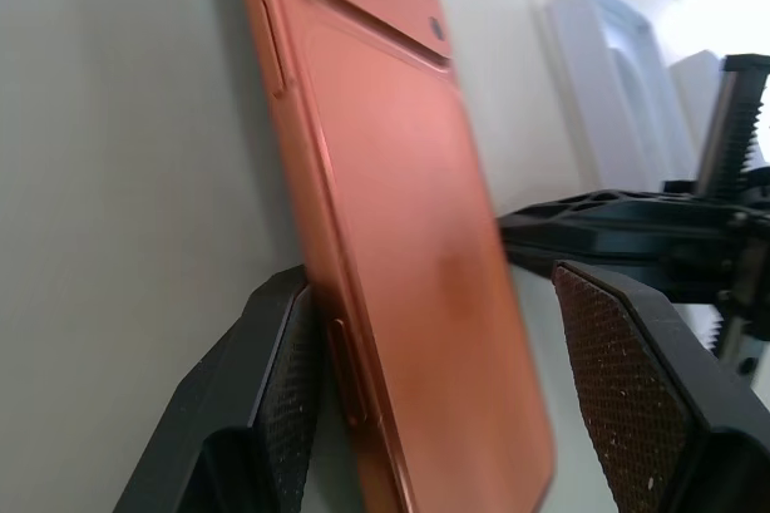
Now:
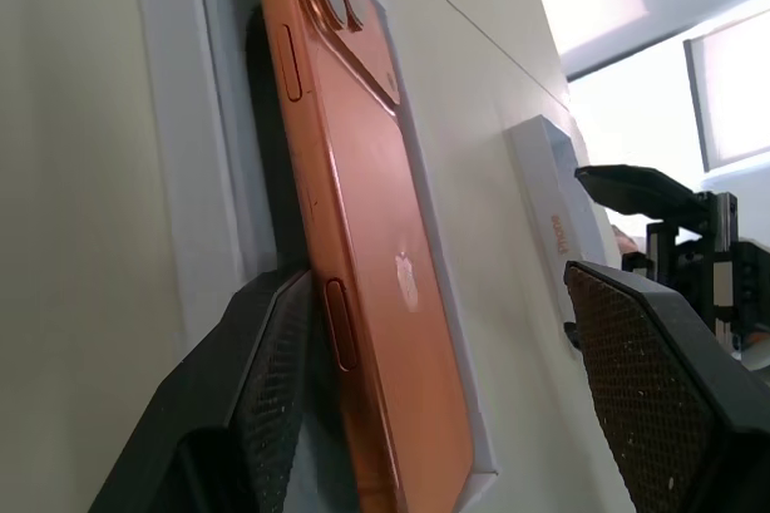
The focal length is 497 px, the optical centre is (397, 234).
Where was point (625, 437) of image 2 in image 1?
on the gripper
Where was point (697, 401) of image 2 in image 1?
on the gripper
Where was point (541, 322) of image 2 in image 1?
hidden
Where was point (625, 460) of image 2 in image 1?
on the gripper
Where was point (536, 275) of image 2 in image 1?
hidden
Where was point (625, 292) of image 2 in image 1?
on the gripper
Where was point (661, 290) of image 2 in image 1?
on the gripper
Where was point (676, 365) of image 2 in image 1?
on the gripper
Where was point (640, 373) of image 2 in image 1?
on the gripper
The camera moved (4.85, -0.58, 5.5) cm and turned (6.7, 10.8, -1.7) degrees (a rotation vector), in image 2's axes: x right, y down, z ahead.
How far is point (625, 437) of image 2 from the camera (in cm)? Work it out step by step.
Match in image 1: it moves with the camera, so can't triangulate
Estimated depth ≈ 7.7 cm
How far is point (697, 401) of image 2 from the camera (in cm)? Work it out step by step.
Match in image 1: it moves with the camera, so can't triangulate
Estimated depth ≈ 5.9 cm
